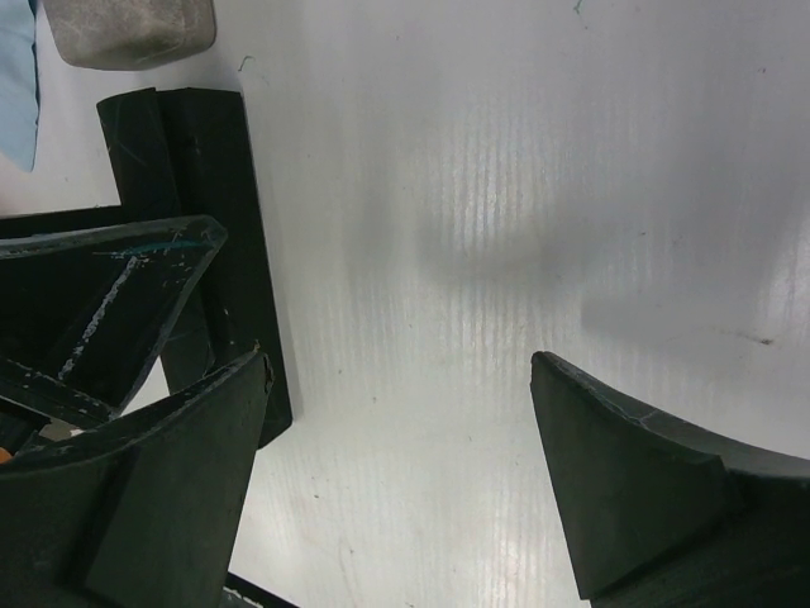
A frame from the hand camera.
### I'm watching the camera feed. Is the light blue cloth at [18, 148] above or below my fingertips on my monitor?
above

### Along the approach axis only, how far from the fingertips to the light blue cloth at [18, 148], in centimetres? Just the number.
19.0

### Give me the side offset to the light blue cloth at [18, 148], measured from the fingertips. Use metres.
0.241 to the left

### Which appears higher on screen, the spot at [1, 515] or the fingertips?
the fingertips

